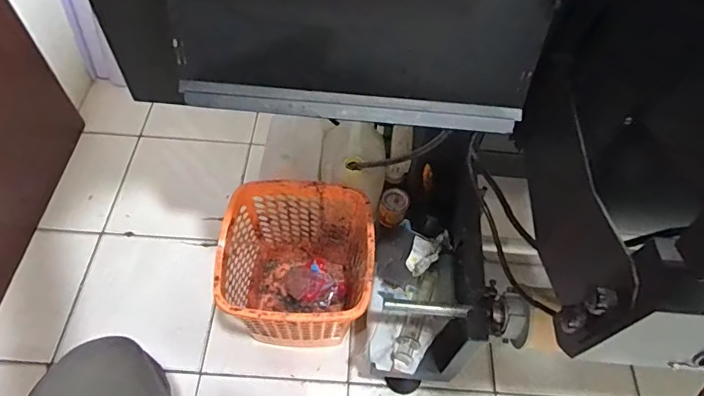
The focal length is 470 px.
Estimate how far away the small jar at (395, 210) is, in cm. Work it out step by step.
Edges: (391, 188), (391, 227)
True size ≈ 8.1 cm
Size in pixels = 227 − 188 = 39 px
Distance from the camera = focal length × true size / size in pixels = 470 × 8.1 / 39 = 97.6 cm
